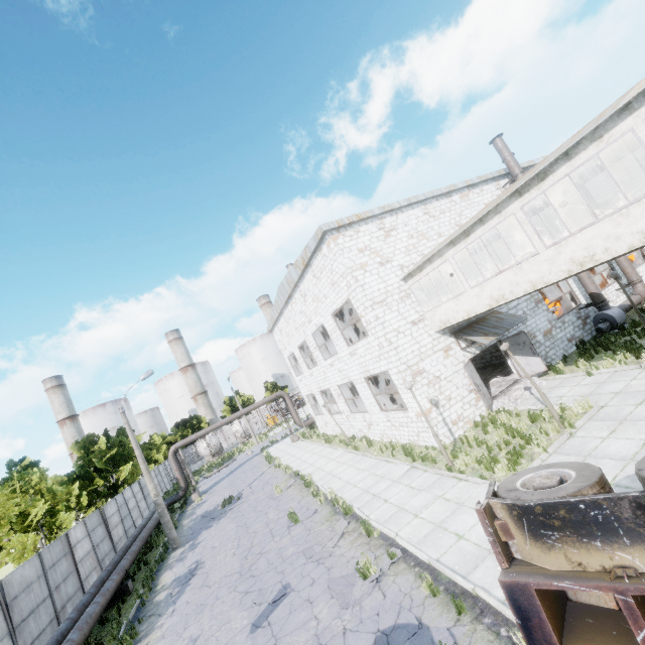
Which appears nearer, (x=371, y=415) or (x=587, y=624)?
(x=587, y=624)

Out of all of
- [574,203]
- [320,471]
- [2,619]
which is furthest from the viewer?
[574,203]

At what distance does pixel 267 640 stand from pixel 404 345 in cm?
1096

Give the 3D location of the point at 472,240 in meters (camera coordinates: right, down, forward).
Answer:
(5.49, -3.01, 11.83)

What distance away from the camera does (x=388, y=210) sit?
16453 mm

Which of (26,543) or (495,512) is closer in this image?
(495,512)

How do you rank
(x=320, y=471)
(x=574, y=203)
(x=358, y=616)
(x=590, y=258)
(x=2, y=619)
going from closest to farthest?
(x=358, y=616)
(x=590, y=258)
(x=2, y=619)
(x=320, y=471)
(x=574, y=203)

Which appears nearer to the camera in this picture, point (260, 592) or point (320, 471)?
point (260, 592)

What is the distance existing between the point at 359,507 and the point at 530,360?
1092 cm

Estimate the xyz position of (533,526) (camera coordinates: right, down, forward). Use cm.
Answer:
(241, 233, 369)

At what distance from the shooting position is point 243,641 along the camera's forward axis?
27.6ft

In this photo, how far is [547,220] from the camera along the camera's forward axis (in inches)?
733

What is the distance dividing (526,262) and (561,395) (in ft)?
21.3

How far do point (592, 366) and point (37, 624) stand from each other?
2555 centimetres

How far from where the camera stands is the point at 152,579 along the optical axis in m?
15.5

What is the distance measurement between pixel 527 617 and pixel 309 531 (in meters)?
10.6

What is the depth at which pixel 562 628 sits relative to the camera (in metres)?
3.57

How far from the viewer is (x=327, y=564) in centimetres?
987

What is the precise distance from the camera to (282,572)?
34.9 ft

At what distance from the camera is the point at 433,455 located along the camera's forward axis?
44.4 feet

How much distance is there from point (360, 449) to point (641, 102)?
59.4ft

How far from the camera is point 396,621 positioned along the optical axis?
670 centimetres

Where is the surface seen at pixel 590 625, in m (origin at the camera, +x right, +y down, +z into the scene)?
(2.91, 3.30, 3.51)
